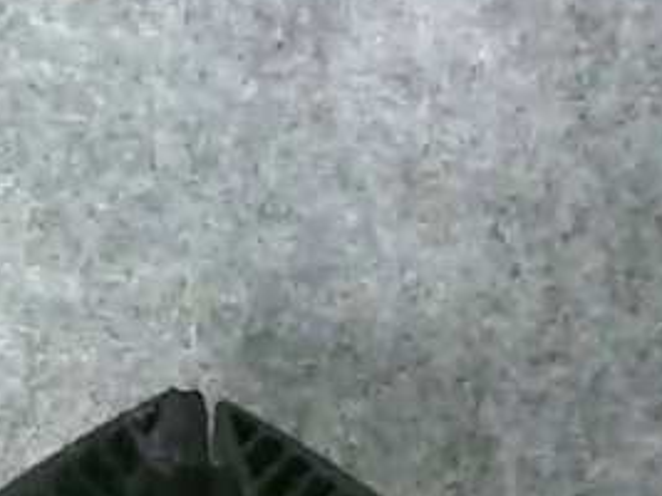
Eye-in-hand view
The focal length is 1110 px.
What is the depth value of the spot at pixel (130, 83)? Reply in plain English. Approximately 142 mm.
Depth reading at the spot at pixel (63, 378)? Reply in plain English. 138 mm or so.
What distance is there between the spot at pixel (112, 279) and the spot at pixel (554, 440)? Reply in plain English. Looks like 58 mm.
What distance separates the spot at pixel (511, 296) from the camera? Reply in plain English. Estimated at 141 mm.
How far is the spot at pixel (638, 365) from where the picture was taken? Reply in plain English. It's 140 mm away.
